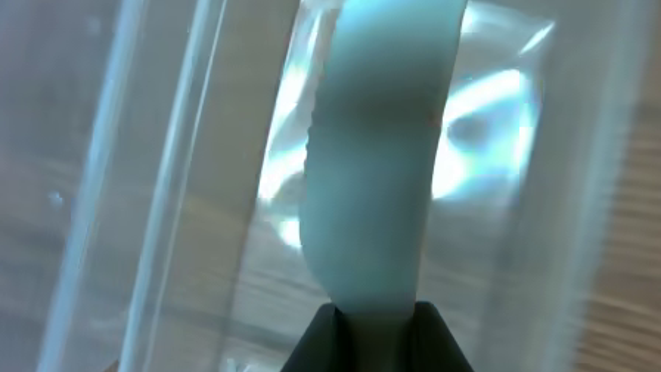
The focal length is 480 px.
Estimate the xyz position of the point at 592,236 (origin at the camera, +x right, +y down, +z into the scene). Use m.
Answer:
(0.154, 0.030, 0.270)

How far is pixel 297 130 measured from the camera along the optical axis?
11.82 inches

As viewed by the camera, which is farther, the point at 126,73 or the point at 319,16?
the point at 126,73

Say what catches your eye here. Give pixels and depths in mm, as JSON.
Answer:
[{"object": "knife", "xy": [385, 142], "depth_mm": 75}]

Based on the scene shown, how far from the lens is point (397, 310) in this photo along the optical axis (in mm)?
84

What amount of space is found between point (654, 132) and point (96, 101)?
34.9cm

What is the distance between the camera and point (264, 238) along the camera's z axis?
0.310m

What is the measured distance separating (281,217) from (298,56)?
0.101 meters

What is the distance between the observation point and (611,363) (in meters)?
0.274

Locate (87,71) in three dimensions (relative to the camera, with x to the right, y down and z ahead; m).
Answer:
(-0.160, -0.077, 0.328)

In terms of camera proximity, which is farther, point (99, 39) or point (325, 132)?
point (99, 39)

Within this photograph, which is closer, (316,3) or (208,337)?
(316,3)

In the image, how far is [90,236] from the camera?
0.337 metres

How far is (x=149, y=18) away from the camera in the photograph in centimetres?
31.5

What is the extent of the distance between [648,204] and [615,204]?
0.018 meters

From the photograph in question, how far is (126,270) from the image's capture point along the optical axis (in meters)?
0.333

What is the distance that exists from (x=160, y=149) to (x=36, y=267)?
0.121 m

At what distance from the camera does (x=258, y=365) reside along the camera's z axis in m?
0.318
